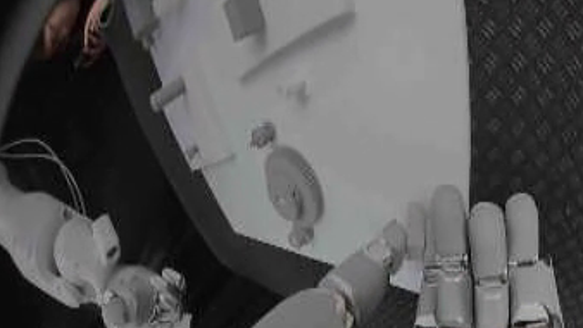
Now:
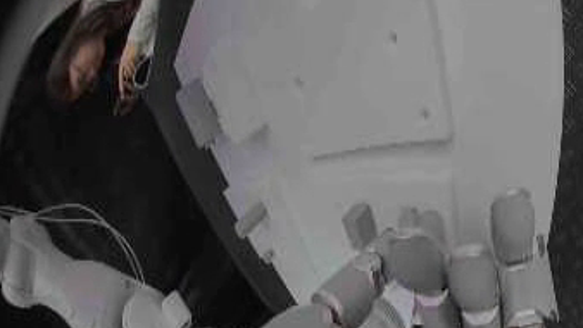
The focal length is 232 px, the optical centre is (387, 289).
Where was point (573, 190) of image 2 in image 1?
moved
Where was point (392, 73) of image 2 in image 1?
out of view
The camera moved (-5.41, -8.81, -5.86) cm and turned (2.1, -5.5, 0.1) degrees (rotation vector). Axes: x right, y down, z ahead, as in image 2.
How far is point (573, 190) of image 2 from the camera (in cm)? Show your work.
In image 1: it moved, so can't triangulate
Depth by eye: about 8.5 cm
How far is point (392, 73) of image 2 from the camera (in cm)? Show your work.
In image 1: out of view, so can't triangulate
Depth by eye: about 8.7 cm
